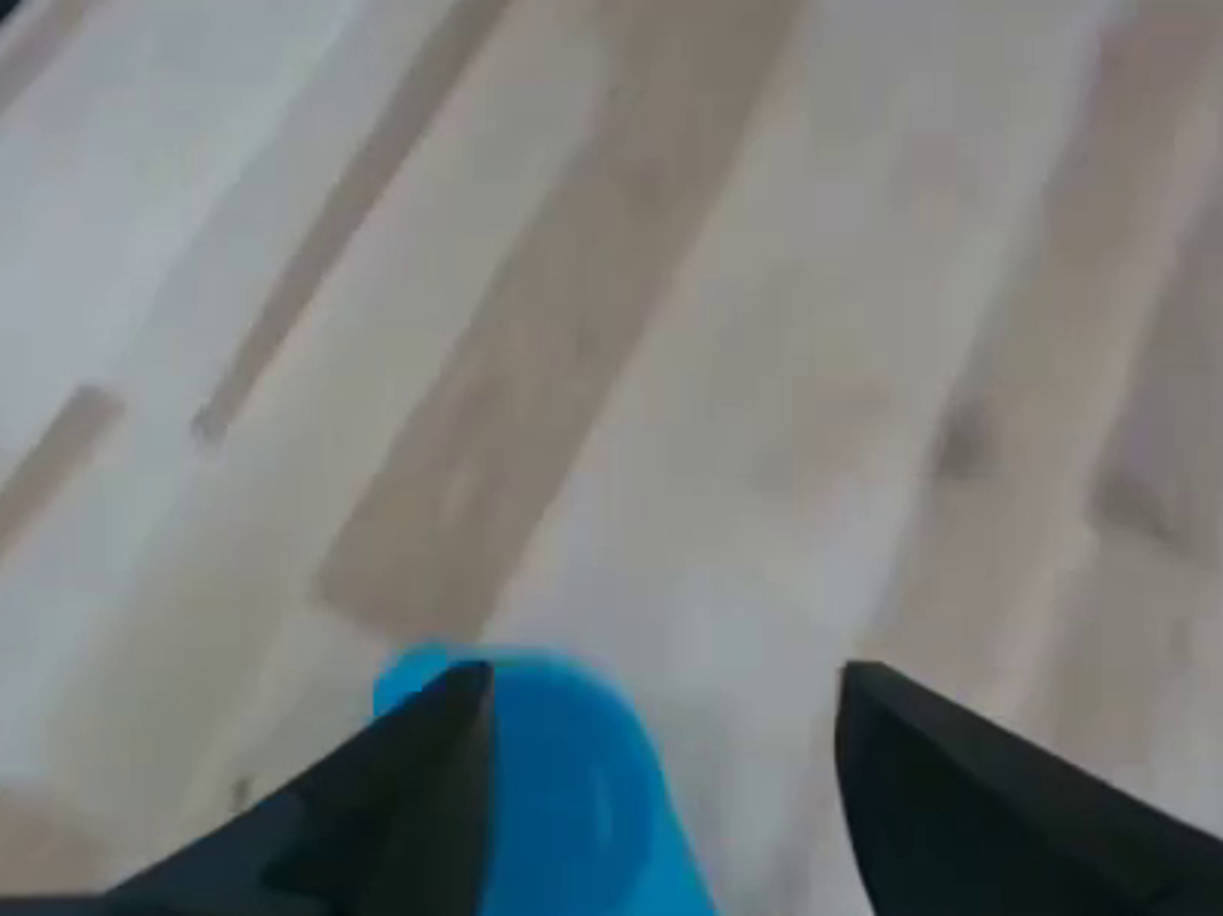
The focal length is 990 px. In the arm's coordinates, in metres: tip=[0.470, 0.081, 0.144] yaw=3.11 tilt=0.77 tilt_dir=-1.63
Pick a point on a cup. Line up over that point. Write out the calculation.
Cup: at (553, 808)
Where the gripper would land: (614, 835)
Gap right in the image ≈ -0.013 m
Gap up in the image ≈ 0.006 m
Image right, in the arm's axes = (cos(yaw), sin(yaw)) = (cos(3.11), sin(3.11)) = (-1.000, 0.032)
Image up, in the arm's axes = (-sin(yaw), cos(yaw)) = (-0.032, -1.000)
Move = gap right × image right + gap up × image up = -0.013 × (-1.000, 0.032) + 0.006 × (-0.032, -1.000) = (0.013, -0.006) m
Goal = tip + move = (0.470, 0.081) + (0.013, -0.006) = (0.483, 0.075) m
Distance to move = √(0.013² + (-0.006)²) = 0.014 m
Already lined up (within 0.02 m)? 0.014 < 0.02, so yes
